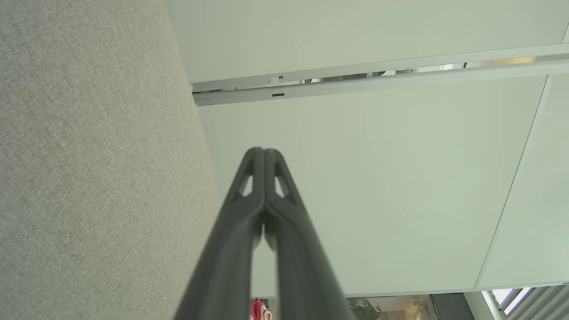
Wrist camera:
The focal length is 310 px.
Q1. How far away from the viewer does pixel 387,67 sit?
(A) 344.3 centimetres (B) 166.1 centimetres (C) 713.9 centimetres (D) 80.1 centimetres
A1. (D) 80.1 centimetres

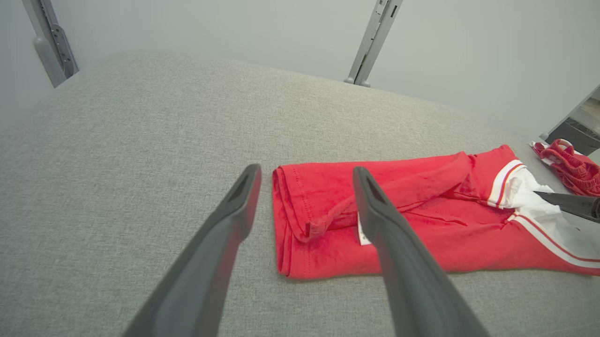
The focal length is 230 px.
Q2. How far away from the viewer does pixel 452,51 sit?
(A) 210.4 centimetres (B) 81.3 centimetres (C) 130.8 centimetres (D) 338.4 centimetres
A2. (B) 81.3 centimetres

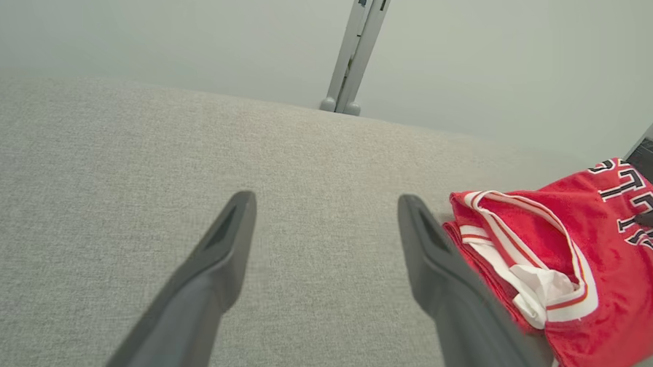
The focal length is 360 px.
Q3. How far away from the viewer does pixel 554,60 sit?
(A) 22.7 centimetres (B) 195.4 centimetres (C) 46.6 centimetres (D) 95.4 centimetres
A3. (D) 95.4 centimetres

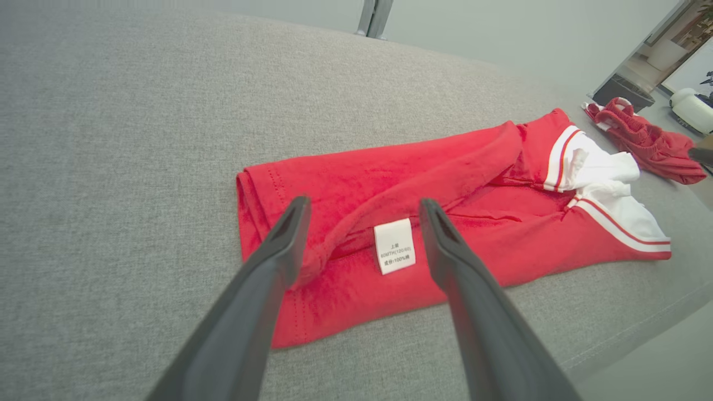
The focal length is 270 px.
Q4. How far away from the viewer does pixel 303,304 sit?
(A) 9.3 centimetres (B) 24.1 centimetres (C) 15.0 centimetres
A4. (C) 15.0 centimetres

